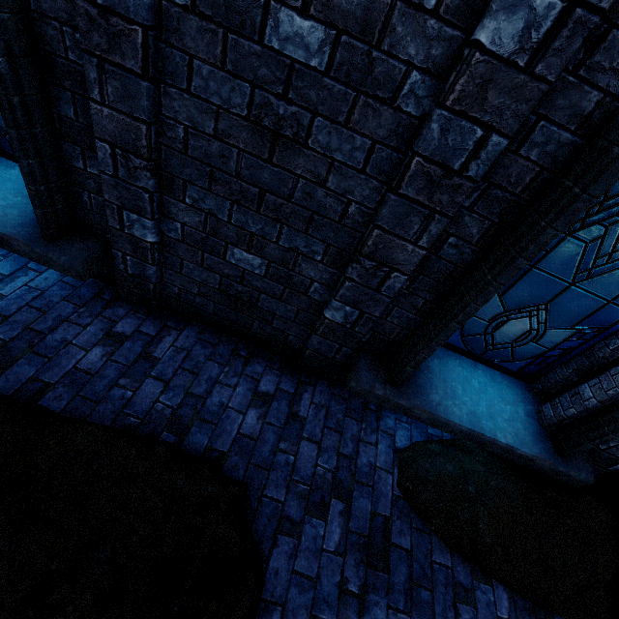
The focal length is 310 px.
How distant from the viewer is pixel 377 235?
6.93 ft

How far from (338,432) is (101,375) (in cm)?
219

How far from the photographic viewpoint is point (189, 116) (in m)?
1.96

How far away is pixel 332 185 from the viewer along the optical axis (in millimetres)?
2029

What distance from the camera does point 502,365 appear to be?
323 centimetres

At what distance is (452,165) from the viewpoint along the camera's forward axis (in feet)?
5.69

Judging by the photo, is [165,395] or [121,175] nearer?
[121,175]

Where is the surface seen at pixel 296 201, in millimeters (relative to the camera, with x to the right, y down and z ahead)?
(-91, -754, 2164)

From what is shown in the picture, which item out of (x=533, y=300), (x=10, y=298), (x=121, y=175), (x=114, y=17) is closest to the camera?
(x=114, y=17)

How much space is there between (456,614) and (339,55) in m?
3.82

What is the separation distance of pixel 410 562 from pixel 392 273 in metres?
2.31

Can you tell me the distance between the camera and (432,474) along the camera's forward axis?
9.73ft

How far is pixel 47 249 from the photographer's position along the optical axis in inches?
102

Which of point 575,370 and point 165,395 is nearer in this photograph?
point 165,395

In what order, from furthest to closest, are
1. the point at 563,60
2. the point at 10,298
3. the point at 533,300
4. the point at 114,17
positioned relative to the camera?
1. the point at 10,298
2. the point at 533,300
3. the point at 114,17
4. the point at 563,60

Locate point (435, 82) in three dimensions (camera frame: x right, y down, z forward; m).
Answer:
(0.64, -1.15, 1.57)

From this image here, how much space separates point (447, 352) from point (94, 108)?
3554 millimetres

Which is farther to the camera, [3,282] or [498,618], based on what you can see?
[3,282]

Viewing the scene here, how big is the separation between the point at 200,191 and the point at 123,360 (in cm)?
168

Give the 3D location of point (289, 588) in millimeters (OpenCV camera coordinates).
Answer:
(-137, 1928, 2139)

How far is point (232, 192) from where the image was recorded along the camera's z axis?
2236 millimetres

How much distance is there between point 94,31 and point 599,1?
7.95 ft

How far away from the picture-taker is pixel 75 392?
2.51 metres
